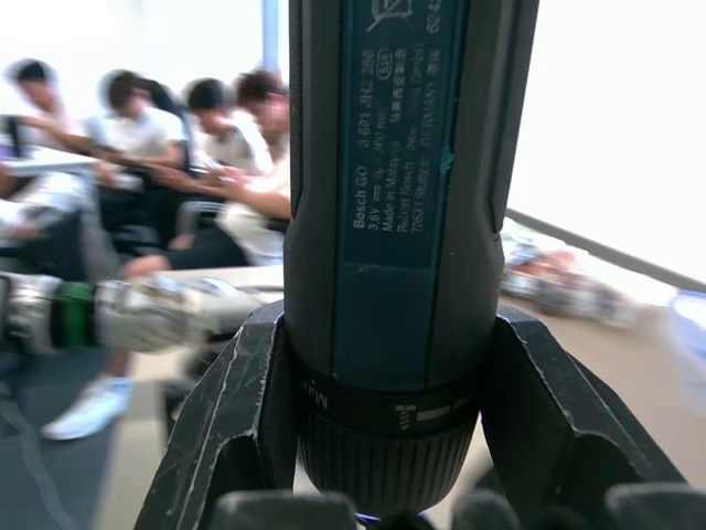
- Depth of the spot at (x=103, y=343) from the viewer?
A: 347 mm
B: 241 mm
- A: 347 mm
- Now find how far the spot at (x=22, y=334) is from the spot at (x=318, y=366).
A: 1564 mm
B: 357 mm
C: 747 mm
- B: 357 mm
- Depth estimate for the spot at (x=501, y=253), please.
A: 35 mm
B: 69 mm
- B: 69 mm
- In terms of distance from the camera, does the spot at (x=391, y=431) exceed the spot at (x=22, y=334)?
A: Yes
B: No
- B: No
